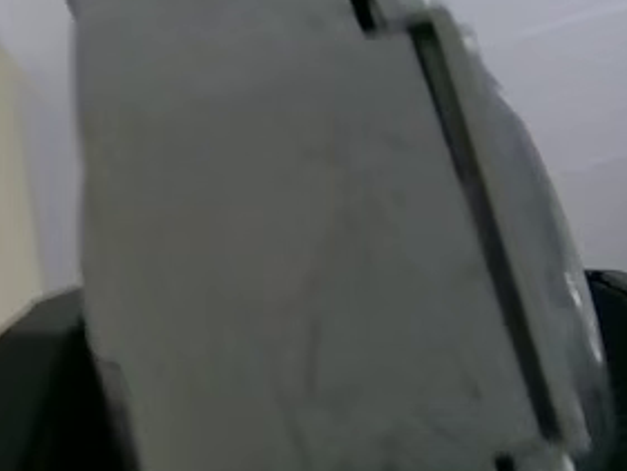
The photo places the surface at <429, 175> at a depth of 0.071 metres.
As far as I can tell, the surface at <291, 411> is 0.068 metres from the camera.
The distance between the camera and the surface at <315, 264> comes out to 0.070 metres.
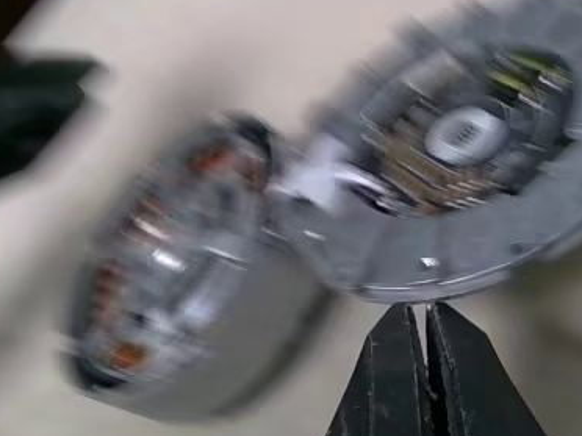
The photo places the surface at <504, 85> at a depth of 0.119 metres.
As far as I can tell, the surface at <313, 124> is 0.145 metres from the camera.
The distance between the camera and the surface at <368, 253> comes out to 0.113 metres.
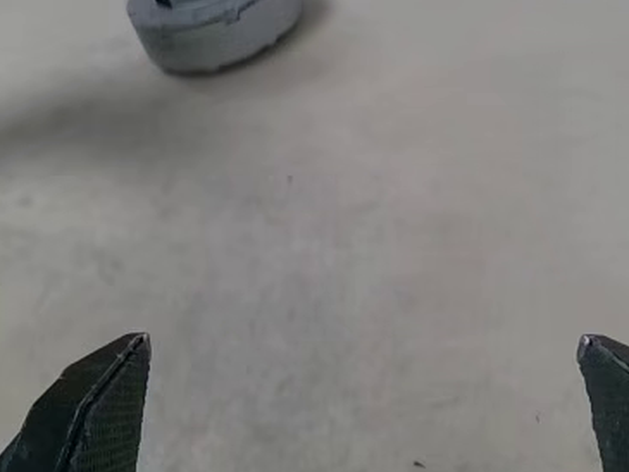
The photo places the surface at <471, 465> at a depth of 0.164 metres.
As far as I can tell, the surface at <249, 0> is 0.309 metres from the camera.
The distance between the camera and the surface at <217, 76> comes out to 0.328 metres.
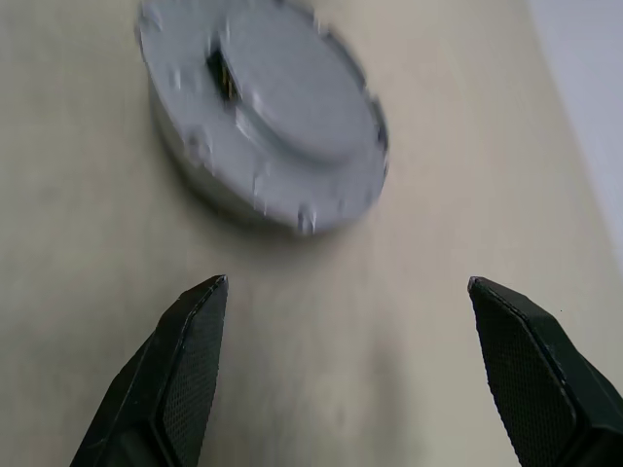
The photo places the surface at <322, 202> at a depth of 0.115 metres.
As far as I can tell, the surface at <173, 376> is 0.065 metres from the camera.
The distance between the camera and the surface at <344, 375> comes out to 0.139 metres.
